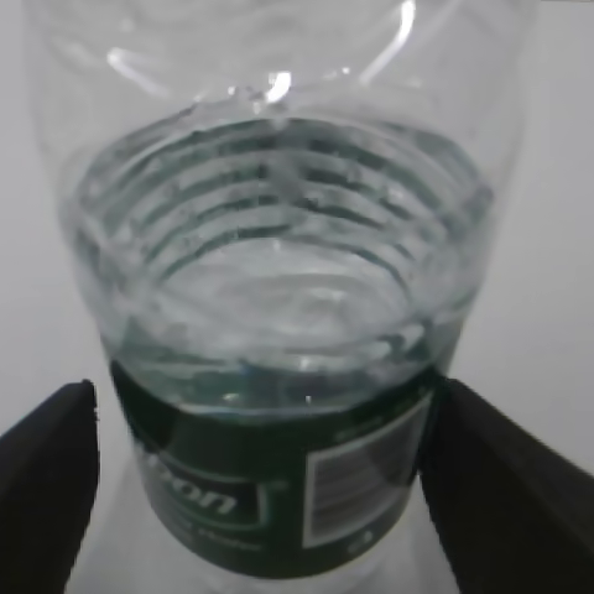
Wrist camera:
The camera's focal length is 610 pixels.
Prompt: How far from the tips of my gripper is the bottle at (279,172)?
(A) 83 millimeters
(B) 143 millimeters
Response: B

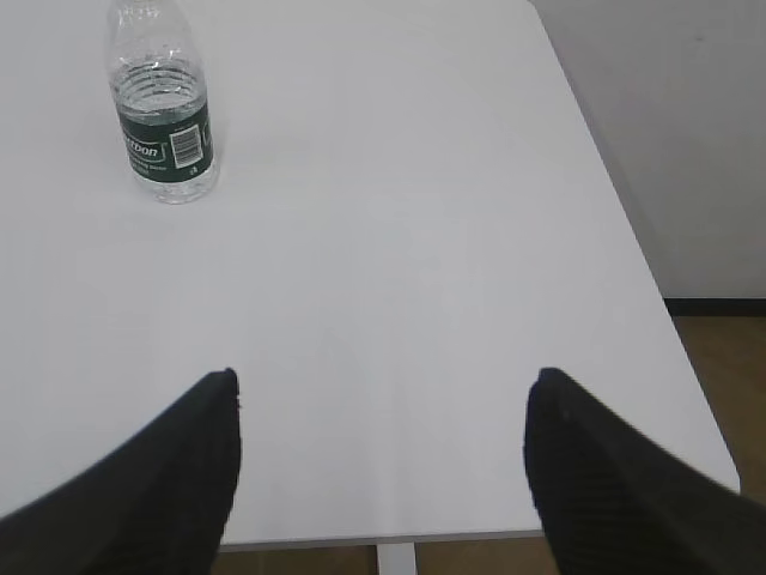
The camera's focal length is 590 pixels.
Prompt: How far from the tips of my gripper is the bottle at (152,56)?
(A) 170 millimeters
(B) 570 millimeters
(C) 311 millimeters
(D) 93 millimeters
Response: C

